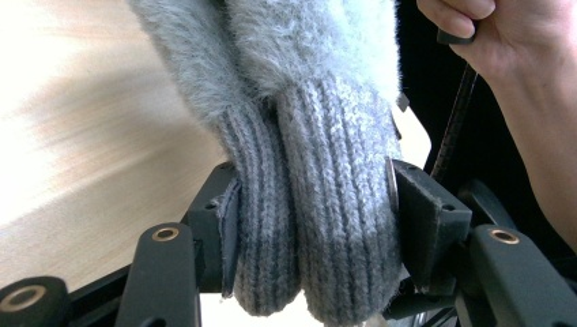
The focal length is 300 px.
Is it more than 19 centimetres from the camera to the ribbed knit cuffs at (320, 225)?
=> no
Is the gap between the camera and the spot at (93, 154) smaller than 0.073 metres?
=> no
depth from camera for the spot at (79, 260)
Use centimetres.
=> 12.7
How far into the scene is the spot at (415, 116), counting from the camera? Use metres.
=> 0.459
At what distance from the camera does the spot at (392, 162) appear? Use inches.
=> 3.5
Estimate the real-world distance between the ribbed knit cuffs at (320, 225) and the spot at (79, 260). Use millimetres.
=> 114
